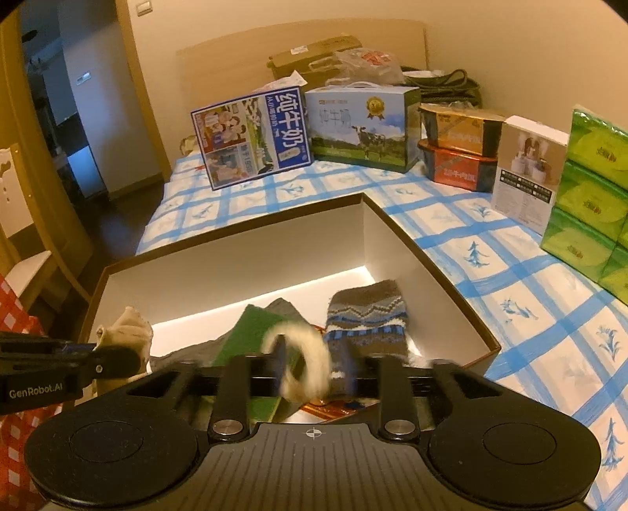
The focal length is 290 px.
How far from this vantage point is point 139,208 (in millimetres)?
2115

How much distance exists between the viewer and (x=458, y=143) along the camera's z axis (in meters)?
0.529

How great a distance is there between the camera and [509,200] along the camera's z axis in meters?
0.463

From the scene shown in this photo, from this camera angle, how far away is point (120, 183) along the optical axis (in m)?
2.402

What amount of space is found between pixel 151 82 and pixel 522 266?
170.5 centimetres

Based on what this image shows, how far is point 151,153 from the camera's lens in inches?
90.75

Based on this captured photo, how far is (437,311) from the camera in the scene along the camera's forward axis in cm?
24.9

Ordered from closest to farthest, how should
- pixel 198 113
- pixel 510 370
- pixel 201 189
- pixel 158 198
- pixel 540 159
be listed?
pixel 510 370 < pixel 540 159 < pixel 198 113 < pixel 201 189 < pixel 158 198

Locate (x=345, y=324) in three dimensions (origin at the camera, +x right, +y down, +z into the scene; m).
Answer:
(0.034, 0.057, 0.309)

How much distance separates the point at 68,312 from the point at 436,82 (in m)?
2.270

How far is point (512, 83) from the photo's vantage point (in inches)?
32.27

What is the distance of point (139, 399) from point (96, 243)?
7.875 feet

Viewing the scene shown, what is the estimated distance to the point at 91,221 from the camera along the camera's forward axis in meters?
2.159

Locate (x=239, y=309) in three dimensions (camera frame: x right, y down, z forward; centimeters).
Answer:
(-10.2, 5.2, 39.3)

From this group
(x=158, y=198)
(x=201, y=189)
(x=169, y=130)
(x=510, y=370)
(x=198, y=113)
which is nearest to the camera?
(x=510, y=370)

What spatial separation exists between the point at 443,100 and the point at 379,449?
4.365ft

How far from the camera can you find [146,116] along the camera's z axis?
124.2cm

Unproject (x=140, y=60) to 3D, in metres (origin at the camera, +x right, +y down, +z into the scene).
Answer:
(-0.902, -1.095, 1.024)

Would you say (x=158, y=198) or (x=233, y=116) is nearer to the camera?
(x=233, y=116)

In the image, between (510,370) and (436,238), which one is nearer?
(510,370)

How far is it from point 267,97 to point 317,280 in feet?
1.689

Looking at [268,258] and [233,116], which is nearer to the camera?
[268,258]

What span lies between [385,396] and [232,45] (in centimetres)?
158.0
